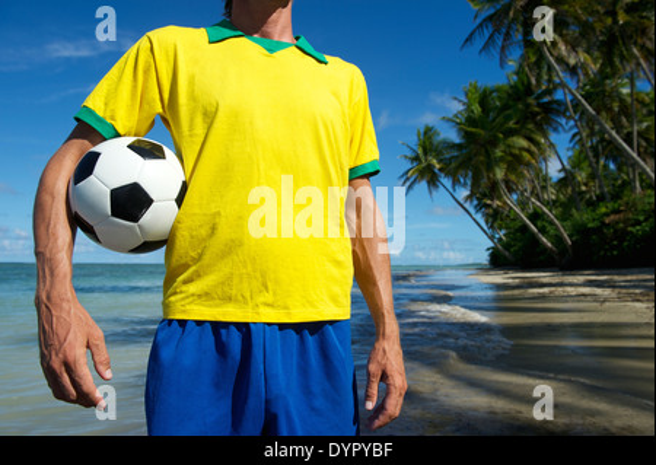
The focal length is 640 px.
For a two-finger grasp, how wide is the soccer ball @ (127, 194)?
[1] 0.07 m [2] 0.21 m [3] 0.13 m
2
What is the true 3D distance from the blue shorts @ (251, 379) to the soccer ball @ (127, 194)?
[1] 0.16 m [2] 0.10 m [3] 0.27 m [4] 0.45 m
4
Give me the range from the camera to the blue shorts.
[1] 0.25 m [2] 1.14 m [3] 0.53 m [4] 2.45 m
2
